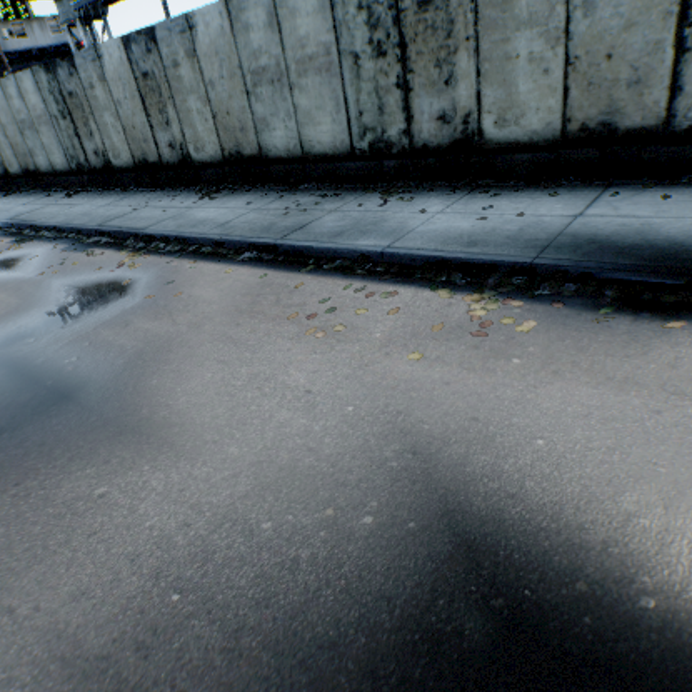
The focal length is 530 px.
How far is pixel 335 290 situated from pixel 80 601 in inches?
169

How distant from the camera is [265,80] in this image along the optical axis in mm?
10349

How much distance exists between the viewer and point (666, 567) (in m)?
2.71

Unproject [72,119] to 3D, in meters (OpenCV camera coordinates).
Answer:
(-7.85, -6.48, 14.96)

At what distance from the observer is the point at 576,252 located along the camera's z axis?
575 cm

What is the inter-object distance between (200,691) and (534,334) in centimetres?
377

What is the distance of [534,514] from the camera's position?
311 centimetres

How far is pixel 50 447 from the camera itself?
445 cm

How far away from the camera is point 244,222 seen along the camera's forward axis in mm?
9233

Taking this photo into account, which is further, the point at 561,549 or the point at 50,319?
the point at 50,319

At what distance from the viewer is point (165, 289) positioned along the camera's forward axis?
24.7ft

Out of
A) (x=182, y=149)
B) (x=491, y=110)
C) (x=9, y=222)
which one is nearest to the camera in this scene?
(x=491, y=110)

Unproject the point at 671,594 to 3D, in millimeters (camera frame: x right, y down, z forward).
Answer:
(1521, 1173, 2590)

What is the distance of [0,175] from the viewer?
777 inches

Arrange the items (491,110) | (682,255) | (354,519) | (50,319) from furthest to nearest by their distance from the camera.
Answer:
(491,110)
(50,319)
(682,255)
(354,519)

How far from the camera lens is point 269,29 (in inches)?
384

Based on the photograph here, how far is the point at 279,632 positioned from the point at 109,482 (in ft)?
6.46

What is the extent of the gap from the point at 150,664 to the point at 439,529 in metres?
1.70

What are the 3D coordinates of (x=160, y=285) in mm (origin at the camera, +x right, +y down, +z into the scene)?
(-2729, -877, 7683)

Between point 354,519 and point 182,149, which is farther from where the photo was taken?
point 182,149

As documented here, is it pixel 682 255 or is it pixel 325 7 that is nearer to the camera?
pixel 682 255

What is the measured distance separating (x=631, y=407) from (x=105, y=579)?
3.62 metres

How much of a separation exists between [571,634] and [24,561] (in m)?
3.26
